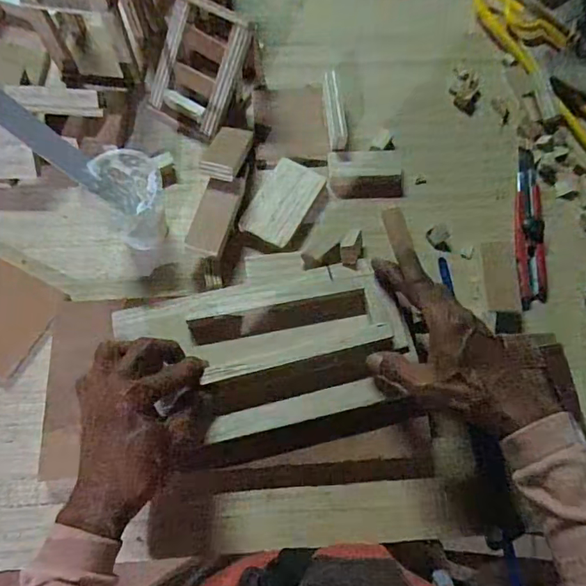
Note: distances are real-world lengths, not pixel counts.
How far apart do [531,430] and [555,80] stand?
452 millimetres

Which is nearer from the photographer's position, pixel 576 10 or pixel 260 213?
pixel 260 213

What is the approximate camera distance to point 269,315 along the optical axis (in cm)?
44.6

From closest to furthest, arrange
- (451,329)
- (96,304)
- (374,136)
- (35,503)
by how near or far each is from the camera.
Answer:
1. (451,329)
2. (35,503)
3. (96,304)
4. (374,136)

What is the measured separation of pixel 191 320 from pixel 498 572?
342mm

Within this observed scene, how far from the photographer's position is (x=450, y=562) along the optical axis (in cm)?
43.5

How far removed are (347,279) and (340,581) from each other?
0.245m

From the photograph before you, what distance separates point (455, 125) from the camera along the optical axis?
0.573 meters

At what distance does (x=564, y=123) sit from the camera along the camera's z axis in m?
0.576

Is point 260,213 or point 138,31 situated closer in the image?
point 260,213

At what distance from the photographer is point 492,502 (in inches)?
17.01

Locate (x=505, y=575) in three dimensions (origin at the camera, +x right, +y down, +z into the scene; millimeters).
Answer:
(181, 240, 413)

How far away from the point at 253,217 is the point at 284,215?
0.033 m

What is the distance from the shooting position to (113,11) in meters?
0.498

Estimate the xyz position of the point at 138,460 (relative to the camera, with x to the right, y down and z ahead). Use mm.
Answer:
(-107, 116, 337)

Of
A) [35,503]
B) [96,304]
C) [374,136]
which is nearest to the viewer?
[35,503]

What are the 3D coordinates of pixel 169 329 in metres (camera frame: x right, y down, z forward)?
(-0.110, 0.033, 0.431)

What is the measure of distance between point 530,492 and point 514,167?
367 mm

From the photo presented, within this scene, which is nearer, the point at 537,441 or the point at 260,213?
the point at 537,441

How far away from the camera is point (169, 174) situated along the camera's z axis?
533 mm

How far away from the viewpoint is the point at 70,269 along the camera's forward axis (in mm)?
504

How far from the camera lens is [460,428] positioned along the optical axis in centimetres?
44.3

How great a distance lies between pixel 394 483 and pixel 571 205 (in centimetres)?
36.1
